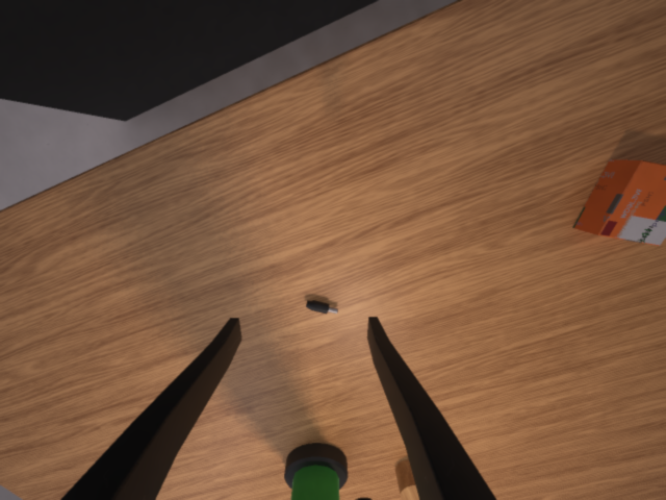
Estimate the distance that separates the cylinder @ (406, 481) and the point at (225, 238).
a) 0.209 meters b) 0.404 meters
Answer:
b
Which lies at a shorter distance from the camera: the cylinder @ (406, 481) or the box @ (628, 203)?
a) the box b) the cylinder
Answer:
a
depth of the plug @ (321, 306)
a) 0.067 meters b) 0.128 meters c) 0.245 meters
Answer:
c
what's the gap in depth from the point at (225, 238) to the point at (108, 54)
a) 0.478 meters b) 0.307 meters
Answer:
b
